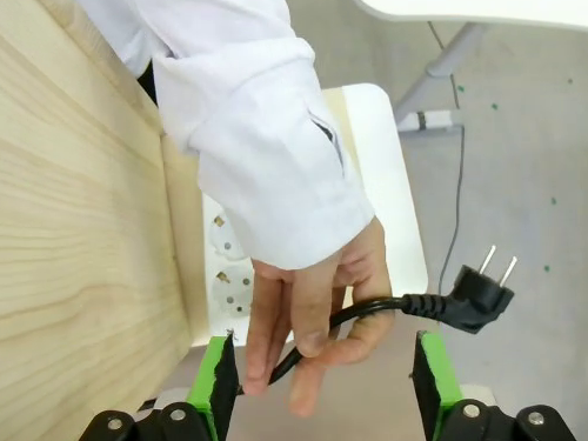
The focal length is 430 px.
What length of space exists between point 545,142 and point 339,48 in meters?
0.84

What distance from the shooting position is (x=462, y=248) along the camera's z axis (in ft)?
4.40

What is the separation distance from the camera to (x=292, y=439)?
384 millimetres

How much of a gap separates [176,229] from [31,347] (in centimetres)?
24.9

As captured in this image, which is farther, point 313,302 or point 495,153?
point 495,153

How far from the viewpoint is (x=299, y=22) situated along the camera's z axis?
54.65 inches

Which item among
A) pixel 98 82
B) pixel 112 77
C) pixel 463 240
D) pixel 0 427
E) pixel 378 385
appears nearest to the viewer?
pixel 0 427

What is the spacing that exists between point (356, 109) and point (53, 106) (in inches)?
10.50

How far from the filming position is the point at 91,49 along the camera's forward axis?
0.19 metres

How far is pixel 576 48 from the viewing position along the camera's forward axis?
1.47 m

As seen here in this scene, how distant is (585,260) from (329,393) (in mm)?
1445

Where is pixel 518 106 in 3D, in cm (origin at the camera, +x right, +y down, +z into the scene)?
(83.4, -43.7, 141.4)

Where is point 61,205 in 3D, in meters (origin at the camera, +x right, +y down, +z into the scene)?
(-0.093, -0.007, 0.154)

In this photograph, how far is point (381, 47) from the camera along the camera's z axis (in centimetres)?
139.4

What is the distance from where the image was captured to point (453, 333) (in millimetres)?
1307

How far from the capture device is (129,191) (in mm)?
250

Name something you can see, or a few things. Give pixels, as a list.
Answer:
- plug [469,295]

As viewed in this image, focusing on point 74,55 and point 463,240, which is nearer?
point 74,55
